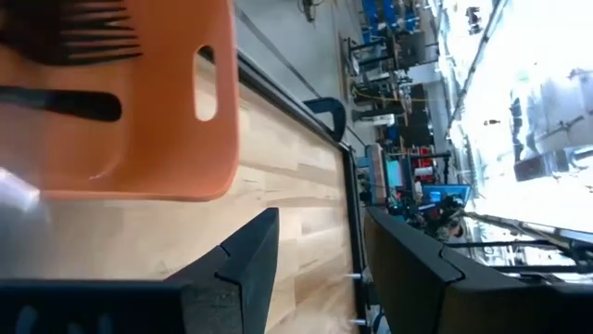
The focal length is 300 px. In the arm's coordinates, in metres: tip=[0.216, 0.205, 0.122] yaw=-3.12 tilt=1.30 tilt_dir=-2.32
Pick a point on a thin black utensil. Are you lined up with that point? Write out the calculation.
Thin black utensil: pixel (95, 106)
Spot straight below the gripper: (80, 245)
Gap right in the image ~ -0.016 m (measured parallel to the ground, though from here the point appears right of the landing spot)
Gap up in the image ~ 0.076 m
Image right, in the arm's axes = (cos(yaw), sin(yaw)) = (cos(-3.12), sin(-3.12)) = (-1.000, -0.022)
Image up, in the arm's axes = (-sin(yaw), cos(yaw)) = (0.022, -1.000)
Move = gap right * image right + gap up * image up = -0.016 * (-1.000, -0.022) + 0.076 * (0.022, -1.000) = (0.018, -0.076) m
Goal = tip + move = (0.216, 0.205) + (0.018, -0.076) = (0.234, 0.129) m
Length of the move = sqrt(0.018**2 + (-0.076)**2) = 0.078 m
Lined up (within 0.02 m)? 0.078 >= 0.02, so no
